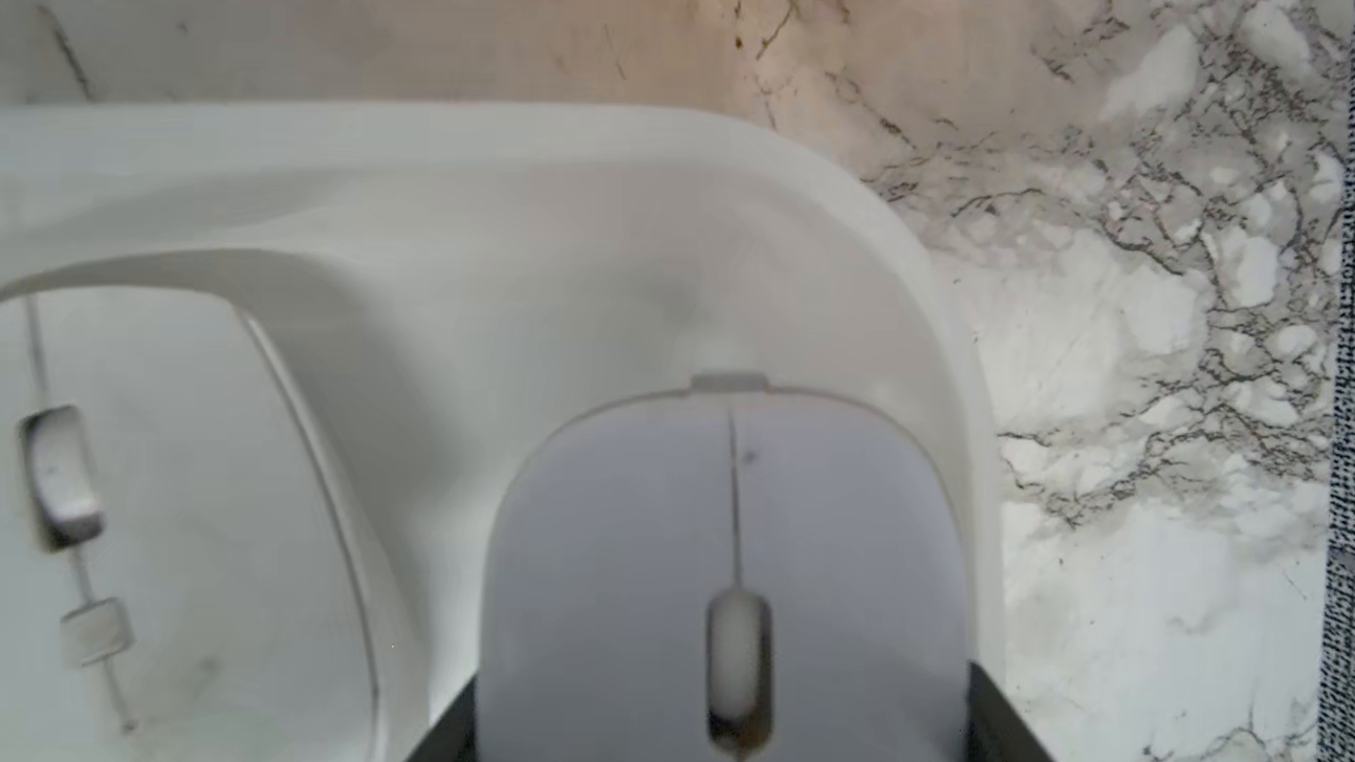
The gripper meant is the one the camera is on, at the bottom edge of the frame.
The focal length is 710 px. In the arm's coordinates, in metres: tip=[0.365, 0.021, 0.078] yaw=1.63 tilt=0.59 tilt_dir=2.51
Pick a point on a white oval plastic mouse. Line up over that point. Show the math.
White oval plastic mouse: pixel (104, 569)
Spot straight below the gripper: (746, 718)
Offset right in the picture ≈ -0.082 m
Offset up in the picture ≈ 0.017 m
Picture right, in the arm's axes = (cos(yaw), sin(yaw)) = (cos(1.63), sin(1.63)) = (-0.059, 0.998)
Picture up, in the arm's axes = (-sin(yaw), cos(yaw)) = (-0.998, -0.059)
Move = offset right * picture right + offset up * picture up = -0.082 * (-0.059, 0.998) + 0.017 * (-0.998, -0.059) = (-0.012, -0.083) m
New position = tip + move = (0.365, 0.021) + (-0.012, -0.083) = (0.353, -0.062) m
Length of the move = sqrt((-0.012)^2 + (-0.083)^2) = 0.084 m
Lined up to begin with (within 0.02 m)? 0.084 >= 0.02, so no
